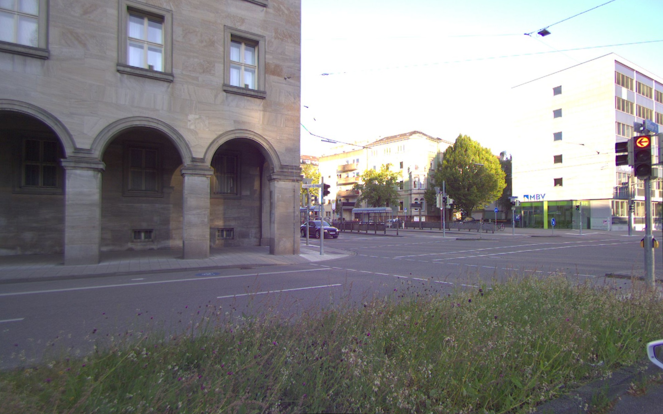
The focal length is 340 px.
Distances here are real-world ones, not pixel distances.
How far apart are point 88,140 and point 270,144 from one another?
21.1 feet

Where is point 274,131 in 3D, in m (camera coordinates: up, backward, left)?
(3.27, -14.82, 2.58)

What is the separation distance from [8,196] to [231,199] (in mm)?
8412

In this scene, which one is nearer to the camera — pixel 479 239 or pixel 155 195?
pixel 155 195

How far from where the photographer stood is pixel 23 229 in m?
13.2

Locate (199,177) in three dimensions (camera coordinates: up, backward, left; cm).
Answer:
(121, -1322, 526)

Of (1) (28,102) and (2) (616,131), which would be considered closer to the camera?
(1) (28,102)

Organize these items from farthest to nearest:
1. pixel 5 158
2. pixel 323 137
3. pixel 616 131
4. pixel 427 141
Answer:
pixel 427 141 → pixel 616 131 → pixel 323 137 → pixel 5 158

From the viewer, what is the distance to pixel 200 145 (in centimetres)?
1324

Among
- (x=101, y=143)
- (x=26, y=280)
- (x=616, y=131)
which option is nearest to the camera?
(x=26, y=280)

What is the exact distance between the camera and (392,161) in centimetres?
6702

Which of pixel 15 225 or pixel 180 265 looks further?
pixel 15 225

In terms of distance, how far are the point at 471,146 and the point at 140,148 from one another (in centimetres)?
5357

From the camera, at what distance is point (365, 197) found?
71889 mm

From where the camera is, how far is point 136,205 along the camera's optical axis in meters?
15.1

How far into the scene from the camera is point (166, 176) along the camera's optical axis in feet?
51.7

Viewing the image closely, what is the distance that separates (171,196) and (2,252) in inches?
244

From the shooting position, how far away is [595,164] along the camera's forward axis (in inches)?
1831

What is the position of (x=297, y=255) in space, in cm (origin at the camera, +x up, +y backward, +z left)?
(-186, -1436, 156)

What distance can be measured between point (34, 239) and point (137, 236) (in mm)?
3543

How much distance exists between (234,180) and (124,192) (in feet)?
16.0

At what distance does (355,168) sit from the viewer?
74.0m

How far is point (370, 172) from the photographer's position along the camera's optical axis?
2477 inches
